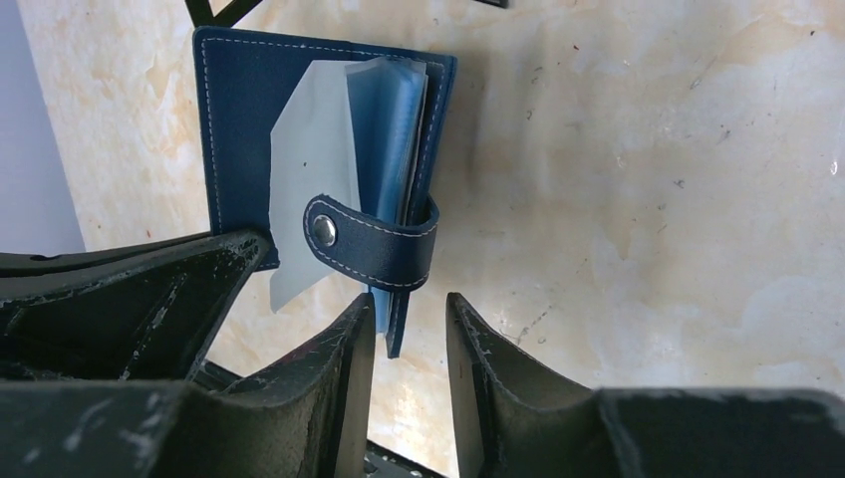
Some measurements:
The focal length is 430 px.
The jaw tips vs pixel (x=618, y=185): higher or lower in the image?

lower

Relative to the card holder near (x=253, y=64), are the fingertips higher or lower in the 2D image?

lower

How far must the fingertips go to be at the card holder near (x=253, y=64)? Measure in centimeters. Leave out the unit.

10.6

